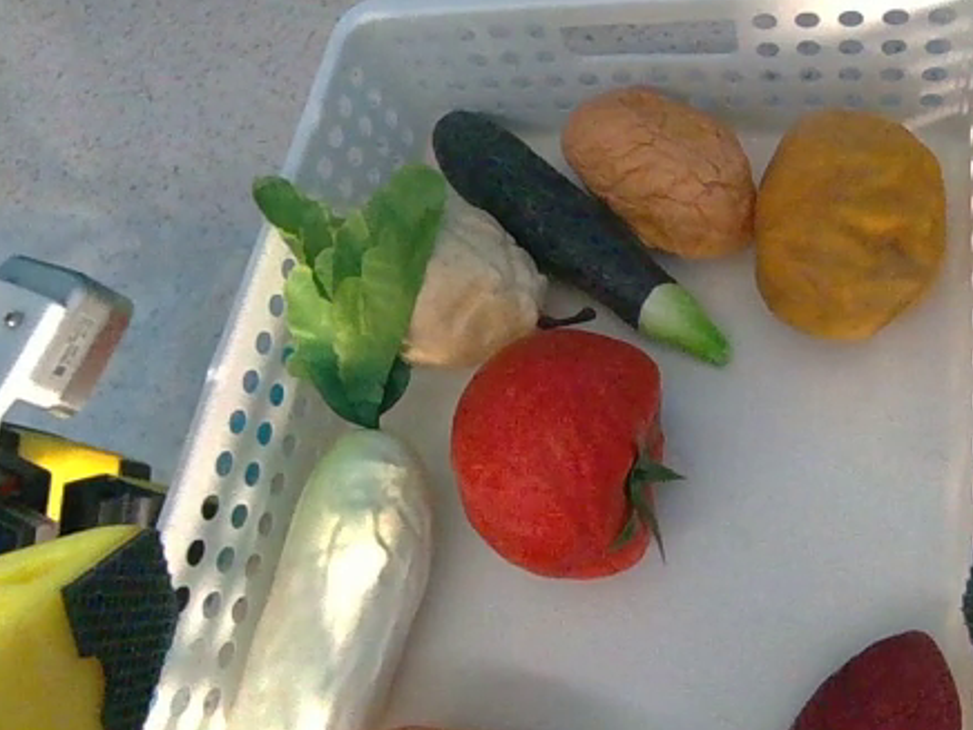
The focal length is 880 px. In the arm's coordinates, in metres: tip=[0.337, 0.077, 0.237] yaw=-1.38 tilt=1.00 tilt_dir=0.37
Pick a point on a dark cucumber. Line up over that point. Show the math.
Dark cucumber: pixel (565, 231)
Spot straight below the gripper: (753, 684)
Error right in the picture: about -0.051 m
Error up in the picture: about 0.159 m
Picture right, in the arm's axes = (cos(yaw), sin(yaw)) = (cos(-1.38), sin(-1.38)) = (0.190, -0.982)
Picture up, in the arm's axes = (-sin(yaw), cos(yaw)) = (0.982, 0.190)
Move = error right * picture right + error up * picture up = -0.051 * (0.190, -0.982) + 0.159 * (0.982, 0.190) = (0.146, 0.080) m
Target = tip + move = (0.337, 0.077) + (0.146, 0.080) = (0.483, 0.157) m
Length of the move = sqrt(0.146^2 + 0.080^2) = 0.166 m
Lined up before the move (within 0.02 m)? 0.166 >= 0.02, so no
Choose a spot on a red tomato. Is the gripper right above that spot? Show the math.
Red tomato: pixel (552, 449)
Spot straight below the gripper: (753, 684)
Error right in the picture: about -0.045 m
Error up in the picture: about 0.061 m
Picture right, in the arm's axes = (cos(yaw), sin(yaw)) = (cos(-1.38), sin(-1.38)) = (0.190, -0.982)
Picture up, in the arm's axes = (-sin(yaw), cos(yaw)) = (0.982, 0.190)
Move = error right * picture right + error up * picture up = -0.045 * (0.190, -0.982) + 0.061 * (0.982, 0.190) = (0.051, 0.056) m
Target = tip + move = (0.337, 0.077) + (0.051, 0.056) = (0.388, 0.133) m
Length of the move = sqrt(0.051^2 + 0.056^2) = 0.076 m
Lined up (within 0.02 m)? 0.076 >= 0.02, so no
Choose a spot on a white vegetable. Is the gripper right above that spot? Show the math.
White vegetable: pixel (342, 594)
Spot straight below the gripper: (753, 684)
Error right in the picture: about -0.124 m
Error up in the picture: about 0.027 m
Picture right, in the arm's axes = (cos(yaw), sin(yaw)) = (cos(-1.38), sin(-1.38)) = (0.190, -0.982)
Picture up, in the arm's axes = (-sin(yaw), cos(yaw)) = (0.982, 0.190)
Move = error right * picture right + error up * picture up = -0.124 * (0.190, -0.982) + 0.027 * (0.982, 0.190) = (0.003, 0.127) m
Target = tip + move = (0.337, 0.077) + (0.003, 0.127) = (0.340, 0.204) m
Length of the move = sqrt(0.003^2 + 0.127^2) = 0.127 m
Lined up (within 0.02 m)? 0.127 >= 0.02, so no
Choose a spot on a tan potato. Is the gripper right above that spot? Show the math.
Tan potato: pixel (659, 170)
Spot straight below the gripper: (753, 684)
Error right in the picture: about -0.010 m
Error up in the picture: about 0.167 m
Picture right, in the arm's axes = (cos(yaw), sin(yaw)) = (cos(-1.38), sin(-1.38)) = (0.190, -0.982)
Picture up, in the arm's axes = (-sin(yaw), cos(yaw)) = (0.982, 0.190)
Move = error right * picture right + error up * picture up = -0.010 * (0.190, -0.982) + 0.167 * (0.982, 0.190) = (0.162, 0.042) m
Target = tip + move = (0.337, 0.077) + (0.162, 0.042) = (0.499, 0.119) m
Length of the move = sqrt(0.162^2 + 0.042^2) = 0.167 m
Lined up (within 0.02 m)? 0.167 >= 0.02, so no
